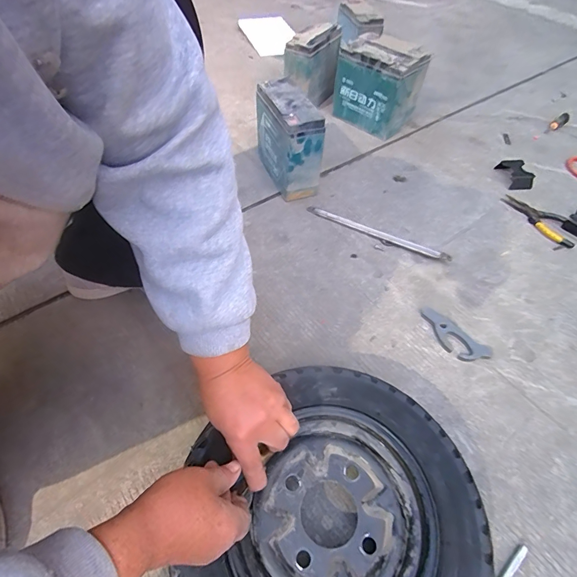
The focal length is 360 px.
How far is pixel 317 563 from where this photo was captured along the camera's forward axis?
366mm

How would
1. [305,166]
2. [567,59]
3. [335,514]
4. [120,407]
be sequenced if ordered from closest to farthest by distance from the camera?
[335,514] → [120,407] → [305,166] → [567,59]

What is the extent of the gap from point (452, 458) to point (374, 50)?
33.53 inches

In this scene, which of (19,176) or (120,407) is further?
(120,407)

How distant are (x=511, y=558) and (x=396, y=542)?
14.9cm

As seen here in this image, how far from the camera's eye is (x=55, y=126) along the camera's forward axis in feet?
0.585

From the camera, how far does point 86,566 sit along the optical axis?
0.698 feet

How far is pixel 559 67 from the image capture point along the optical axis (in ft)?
3.947

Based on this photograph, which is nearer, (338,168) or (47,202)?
(47,202)

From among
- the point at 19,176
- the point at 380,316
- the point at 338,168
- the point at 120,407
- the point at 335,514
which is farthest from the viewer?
the point at 338,168

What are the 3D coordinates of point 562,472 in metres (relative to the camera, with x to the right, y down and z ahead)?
(0.354, 0.238, 0.468)

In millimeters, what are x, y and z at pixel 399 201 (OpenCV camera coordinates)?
(241, -191, 790)

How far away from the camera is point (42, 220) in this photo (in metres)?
0.234

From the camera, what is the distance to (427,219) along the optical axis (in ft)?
2.473

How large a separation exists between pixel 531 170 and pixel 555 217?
0.543 feet

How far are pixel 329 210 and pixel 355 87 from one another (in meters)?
0.358

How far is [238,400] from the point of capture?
0.361 metres

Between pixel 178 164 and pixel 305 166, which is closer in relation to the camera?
pixel 178 164

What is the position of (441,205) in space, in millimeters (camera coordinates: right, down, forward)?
(330, -180, 782)

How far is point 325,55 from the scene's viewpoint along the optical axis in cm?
90.4

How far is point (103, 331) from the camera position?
565mm

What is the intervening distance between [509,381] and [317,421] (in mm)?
313

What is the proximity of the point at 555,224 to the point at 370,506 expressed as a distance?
27.12 inches
